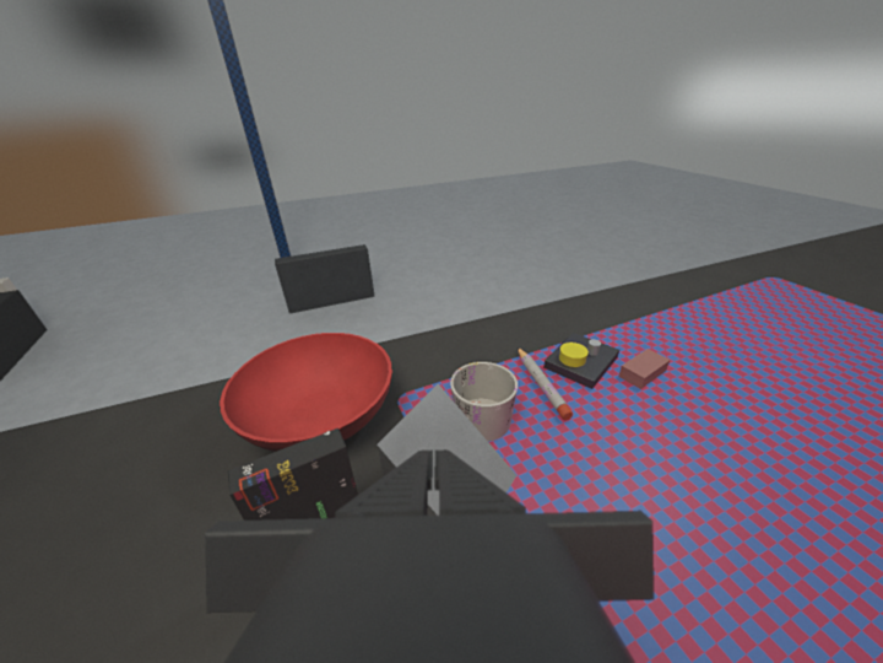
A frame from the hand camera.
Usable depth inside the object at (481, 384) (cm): 4.4
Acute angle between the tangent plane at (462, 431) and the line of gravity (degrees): 50
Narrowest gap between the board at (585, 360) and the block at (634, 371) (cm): 1.3
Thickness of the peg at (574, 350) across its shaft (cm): 2.9
